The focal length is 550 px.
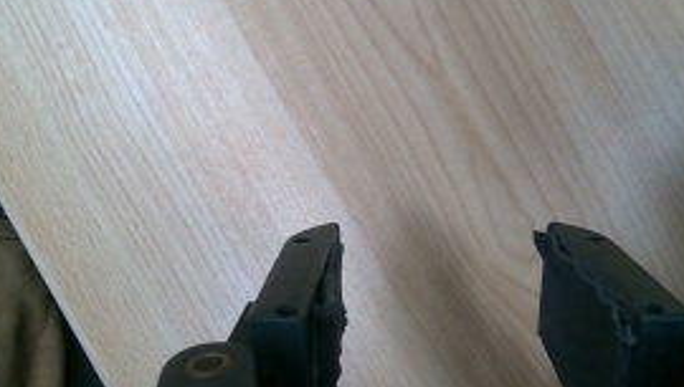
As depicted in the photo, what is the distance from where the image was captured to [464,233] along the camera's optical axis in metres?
0.138

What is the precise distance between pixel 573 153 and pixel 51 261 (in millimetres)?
142

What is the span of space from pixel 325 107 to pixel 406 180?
29 millimetres

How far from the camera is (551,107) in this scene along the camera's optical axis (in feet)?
0.446

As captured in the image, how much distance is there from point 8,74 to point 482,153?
13.1 cm

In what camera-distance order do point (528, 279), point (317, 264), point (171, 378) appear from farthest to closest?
point (528, 279)
point (317, 264)
point (171, 378)

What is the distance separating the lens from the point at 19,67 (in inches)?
6.40

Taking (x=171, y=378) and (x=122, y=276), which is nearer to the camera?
(x=171, y=378)

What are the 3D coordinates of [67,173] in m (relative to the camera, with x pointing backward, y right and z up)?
(-0.158, -0.074, 0.005)

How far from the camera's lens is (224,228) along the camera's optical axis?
0.150 meters

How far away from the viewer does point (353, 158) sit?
0.473 feet

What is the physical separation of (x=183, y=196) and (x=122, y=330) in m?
0.040

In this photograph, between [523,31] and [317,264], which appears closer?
[317,264]

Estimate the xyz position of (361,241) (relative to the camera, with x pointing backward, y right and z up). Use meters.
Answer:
(-0.143, 0.005, -0.013)

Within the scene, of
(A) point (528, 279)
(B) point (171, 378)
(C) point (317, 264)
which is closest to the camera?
(B) point (171, 378)

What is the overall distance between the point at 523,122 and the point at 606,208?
0.030 metres

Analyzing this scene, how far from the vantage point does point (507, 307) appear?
135 mm

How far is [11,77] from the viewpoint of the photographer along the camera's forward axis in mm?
163

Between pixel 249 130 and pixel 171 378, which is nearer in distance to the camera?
pixel 171 378

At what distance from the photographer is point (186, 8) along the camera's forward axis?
154mm

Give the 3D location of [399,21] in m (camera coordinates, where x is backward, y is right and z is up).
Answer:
(-0.144, 0.015, 0.044)

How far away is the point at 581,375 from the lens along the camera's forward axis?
0.077m

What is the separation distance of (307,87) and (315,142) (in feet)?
0.048
